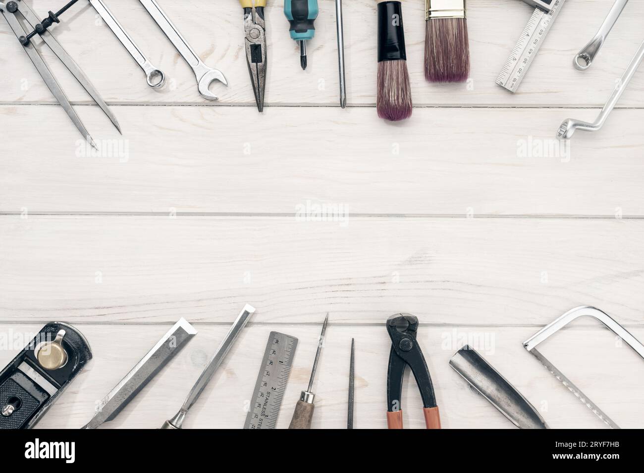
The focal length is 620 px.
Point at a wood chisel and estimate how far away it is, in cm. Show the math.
Location: (211, 367)
Endpoints: (171, 427), (251, 306)
Apparent size = sqrt((251 - 171)^2 + (427 - 306)^2) = 145 px
Real size: about 13.7 cm
Depth = focal length * real size / apparent size = 620 * 13.7 / 145 = 58.6 cm
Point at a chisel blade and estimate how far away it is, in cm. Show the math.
Location: (143, 372)
Endpoints: (89, 428), (189, 323)
Apparent size = sqrt((189 - 89)^2 + (428 - 323)^2) = 145 px
Real size: about 13.6 cm
Depth = focal length * real size / apparent size = 620 * 13.6 / 145 = 58.2 cm
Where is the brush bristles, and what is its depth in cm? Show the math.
Location: (446, 50)
Endpoints: (446, 18), (447, 81)
Apparent size = sqrt((447 - 446)^2 + (81 - 18)^2) = 63 px
Real size: about 5.9 cm
Depth = focal length * real size / apparent size = 620 * 5.9 / 63 = 58.1 cm
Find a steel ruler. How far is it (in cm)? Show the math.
Location: (272, 381)
Endpoints: (257, 427), (285, 335)
Apparent size = sqrt((285 - 257)^2 + (427 - 335)^2) = 96 px
Real size: about 9.2 cm
Depth = focal length * real size / apparent size = 620 * 9.2 / 96 = 59.4 cm
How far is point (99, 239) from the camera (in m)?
0.594
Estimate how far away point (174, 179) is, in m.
0.594
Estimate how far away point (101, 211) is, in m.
0.594
